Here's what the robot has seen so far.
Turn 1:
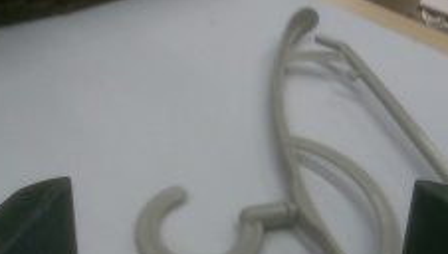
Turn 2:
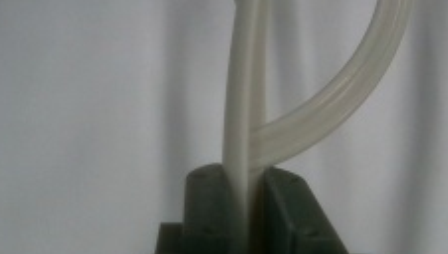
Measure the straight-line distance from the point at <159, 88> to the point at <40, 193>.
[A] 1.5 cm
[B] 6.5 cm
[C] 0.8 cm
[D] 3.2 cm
B
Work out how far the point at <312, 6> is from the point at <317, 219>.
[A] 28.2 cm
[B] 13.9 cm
B
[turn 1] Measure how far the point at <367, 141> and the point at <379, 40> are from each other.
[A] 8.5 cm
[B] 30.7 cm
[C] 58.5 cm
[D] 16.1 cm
D
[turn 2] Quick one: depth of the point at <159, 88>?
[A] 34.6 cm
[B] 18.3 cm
B
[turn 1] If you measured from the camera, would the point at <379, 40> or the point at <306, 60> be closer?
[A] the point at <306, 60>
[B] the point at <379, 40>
A
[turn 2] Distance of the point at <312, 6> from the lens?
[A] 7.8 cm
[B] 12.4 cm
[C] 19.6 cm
C
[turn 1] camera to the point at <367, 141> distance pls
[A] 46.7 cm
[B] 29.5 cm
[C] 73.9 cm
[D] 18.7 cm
B
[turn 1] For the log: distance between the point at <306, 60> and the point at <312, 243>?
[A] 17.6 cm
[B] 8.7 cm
A
